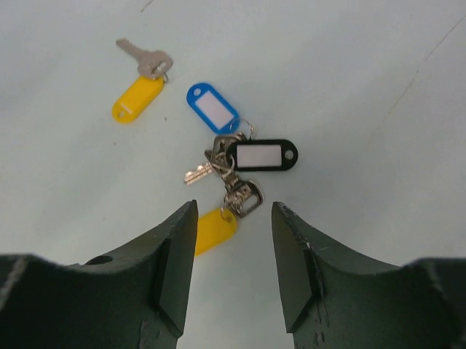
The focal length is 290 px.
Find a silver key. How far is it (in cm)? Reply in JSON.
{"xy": [154, 65], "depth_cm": 21.8}
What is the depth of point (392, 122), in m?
0.191
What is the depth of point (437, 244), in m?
0.174
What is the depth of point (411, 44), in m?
0.199
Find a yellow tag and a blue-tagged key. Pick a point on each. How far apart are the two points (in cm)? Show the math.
Yellow tag: pixel (144, 90), depth ≈ 21.5 cm
Blue-tagged key: pixel (217, 113), depth ≈ 20.4 cm
Difference across the image ≈ 5.9 cm
Depth difference = 21.5 − 20.4 = 1.1 cm
Total distance = √(difference across the image² + depth difference²) = √(5.9² + 1.1²) = 6.0 cm
